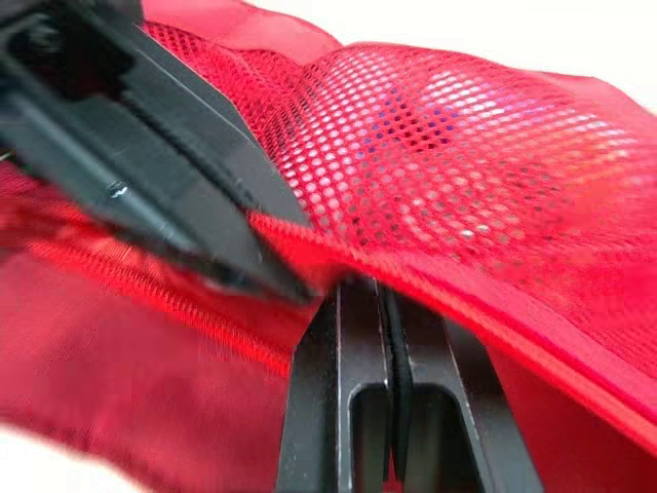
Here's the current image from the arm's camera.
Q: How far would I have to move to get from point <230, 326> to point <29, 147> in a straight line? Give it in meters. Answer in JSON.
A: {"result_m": 0.055}
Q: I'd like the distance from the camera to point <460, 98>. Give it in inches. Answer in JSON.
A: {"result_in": 4.9}
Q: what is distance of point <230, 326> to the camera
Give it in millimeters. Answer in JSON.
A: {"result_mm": 99}
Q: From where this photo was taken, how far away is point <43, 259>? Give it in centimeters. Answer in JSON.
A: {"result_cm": 10.3}
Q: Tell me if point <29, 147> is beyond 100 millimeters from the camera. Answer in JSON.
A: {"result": false}
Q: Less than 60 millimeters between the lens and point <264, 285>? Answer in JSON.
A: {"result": false}
